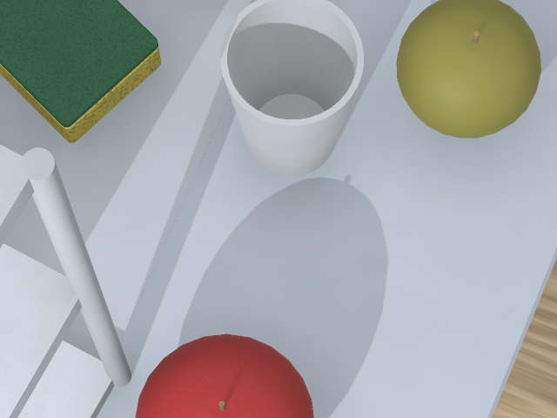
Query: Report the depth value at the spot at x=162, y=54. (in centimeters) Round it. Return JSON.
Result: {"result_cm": 101}
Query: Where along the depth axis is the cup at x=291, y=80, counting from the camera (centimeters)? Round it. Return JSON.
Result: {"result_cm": 98}
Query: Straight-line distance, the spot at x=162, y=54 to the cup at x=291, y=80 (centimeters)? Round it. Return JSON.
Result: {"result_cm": 7}
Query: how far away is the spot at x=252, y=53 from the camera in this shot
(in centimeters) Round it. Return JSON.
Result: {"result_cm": 94}
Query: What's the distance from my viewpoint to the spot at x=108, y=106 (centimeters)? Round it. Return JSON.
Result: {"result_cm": 99}
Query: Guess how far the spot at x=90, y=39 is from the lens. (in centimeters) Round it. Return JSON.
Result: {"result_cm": 98}
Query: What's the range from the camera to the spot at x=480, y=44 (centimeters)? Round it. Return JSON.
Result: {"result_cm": 94}
